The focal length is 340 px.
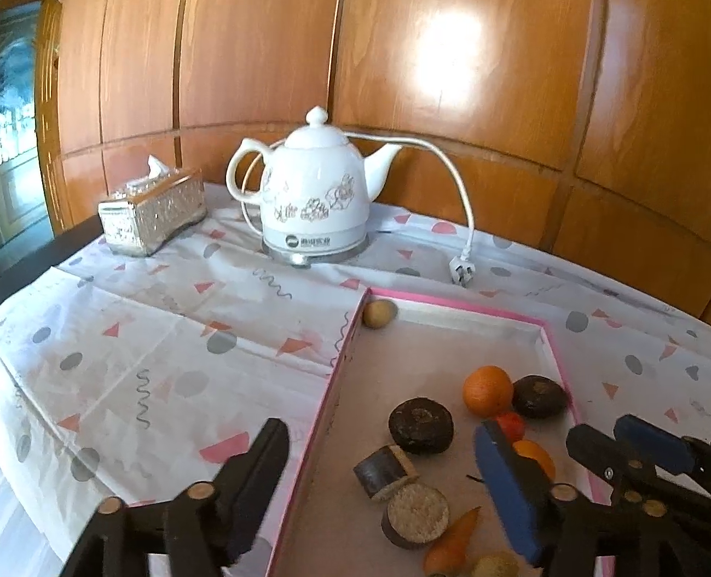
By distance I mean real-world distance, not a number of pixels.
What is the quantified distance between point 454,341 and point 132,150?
0.889m

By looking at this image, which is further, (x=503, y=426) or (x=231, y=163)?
(x=231, y=163)

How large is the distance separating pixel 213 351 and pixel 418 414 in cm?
19.2

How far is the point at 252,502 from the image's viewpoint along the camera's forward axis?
72 millimetres

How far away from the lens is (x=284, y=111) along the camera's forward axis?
53.0 cm

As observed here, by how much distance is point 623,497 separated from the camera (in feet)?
0.212

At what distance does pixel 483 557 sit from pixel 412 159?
1.673 feet

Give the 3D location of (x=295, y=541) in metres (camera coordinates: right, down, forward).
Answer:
(-0.037, 0.141, 0.149)

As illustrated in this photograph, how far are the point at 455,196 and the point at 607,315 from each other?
296 millimetres

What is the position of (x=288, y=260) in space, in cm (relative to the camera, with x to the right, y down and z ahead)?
(-8.9, -3.8, 43.8)

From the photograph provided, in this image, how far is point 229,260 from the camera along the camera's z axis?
16.59 inches

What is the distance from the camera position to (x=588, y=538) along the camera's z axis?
0.044 metres

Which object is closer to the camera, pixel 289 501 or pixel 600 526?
pixel 600 526

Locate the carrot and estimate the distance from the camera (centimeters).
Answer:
(452,546), 13.5 centimeters

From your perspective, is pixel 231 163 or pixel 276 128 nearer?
pixel 231 163

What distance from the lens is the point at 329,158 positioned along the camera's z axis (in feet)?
1.263

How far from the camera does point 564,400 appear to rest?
0.216 meters

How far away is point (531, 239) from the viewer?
19.14 inches
